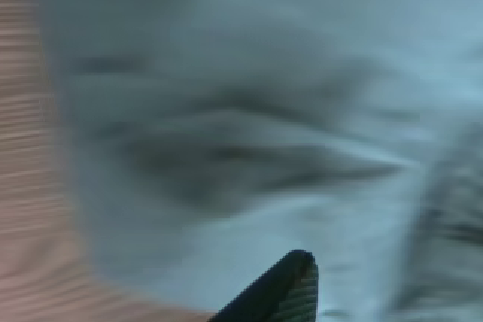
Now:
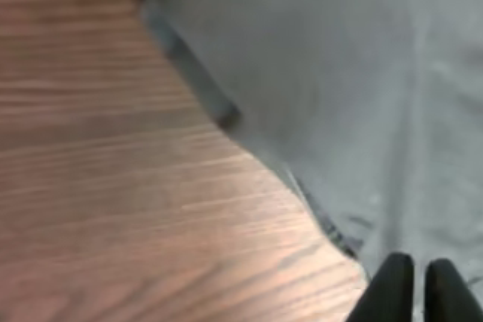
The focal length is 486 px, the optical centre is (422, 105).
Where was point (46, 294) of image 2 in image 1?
[83, 225]
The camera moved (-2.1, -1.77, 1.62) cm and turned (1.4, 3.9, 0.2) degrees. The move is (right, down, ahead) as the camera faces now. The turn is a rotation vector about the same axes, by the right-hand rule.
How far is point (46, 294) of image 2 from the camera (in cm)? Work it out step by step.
Match in image 1: (83, 225)
Lens distortion: too large to triangulate
Estimated depth ≈ 21.9 cm
